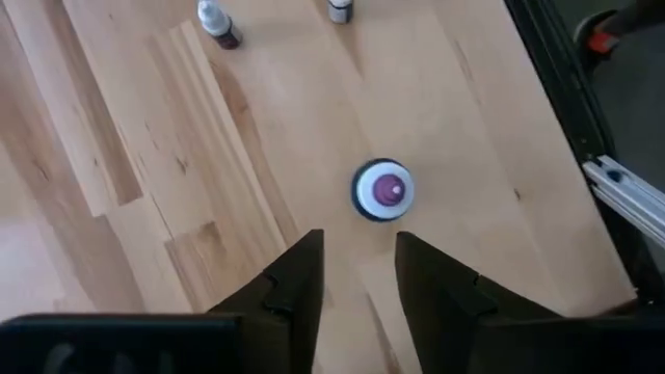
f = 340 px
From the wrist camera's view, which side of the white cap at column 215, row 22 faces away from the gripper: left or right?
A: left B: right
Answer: A
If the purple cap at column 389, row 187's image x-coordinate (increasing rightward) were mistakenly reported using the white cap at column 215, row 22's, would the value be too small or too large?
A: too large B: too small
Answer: B
